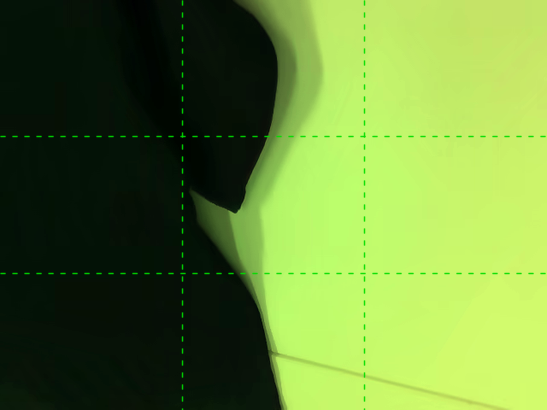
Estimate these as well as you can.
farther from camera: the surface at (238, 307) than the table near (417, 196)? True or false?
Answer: True
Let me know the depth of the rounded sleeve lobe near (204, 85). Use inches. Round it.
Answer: Estimated at 10 inches.
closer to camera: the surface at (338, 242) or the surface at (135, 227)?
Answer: The nearer one is the surface at (338, 242).
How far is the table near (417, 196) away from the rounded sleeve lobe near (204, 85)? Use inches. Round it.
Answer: Around 4 inches.
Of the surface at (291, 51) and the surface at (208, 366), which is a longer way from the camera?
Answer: The more distant is the surface at (208, 366).
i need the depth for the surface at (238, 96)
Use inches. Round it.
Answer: I'd estimate 9 inches.
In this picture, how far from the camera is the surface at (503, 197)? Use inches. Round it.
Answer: The surface at (503, 197) sits about 9 inches away.
